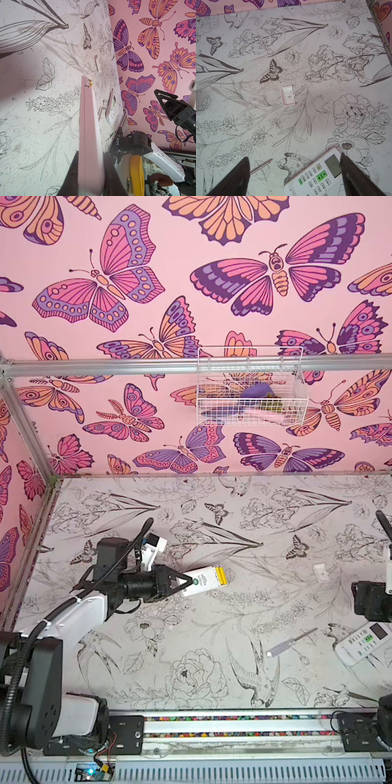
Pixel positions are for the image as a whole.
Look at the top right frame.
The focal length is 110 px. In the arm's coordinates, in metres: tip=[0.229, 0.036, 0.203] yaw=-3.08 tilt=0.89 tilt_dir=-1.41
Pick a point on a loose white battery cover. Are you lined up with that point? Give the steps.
Loose white battery cover: pixel (288, 95)
Going straight down, the gripper lands at: (303, 156)
Error right in the image ≈ -0.036 m
Error up in the image ≈ 0.147 m
Image right, in the arm's axes = (cos(yaw), sin(yaw)) = (cos(-3.08), sin(-3.08)) = (-0.998, -0.062)
Image up, in the arm's axes = (-sin(yaw), cos(yaw)) = (0.062, -0.998)
Move = error right * image right + error up * image up = -0.036 * (-0.998, -0.062) + 0.147 * (0.062, -0.998) = (0.045, -0.144) m
Goal = tip + move = (0.229, 0.036) + (0.045, -0.144) = (0.274, -0.108) m
Distance to move = sqrt(0.045^2 + (-0.144)^2) = 0.151 m
Lined up (within 0.02 m)? 0.151 >= 0.02, so no
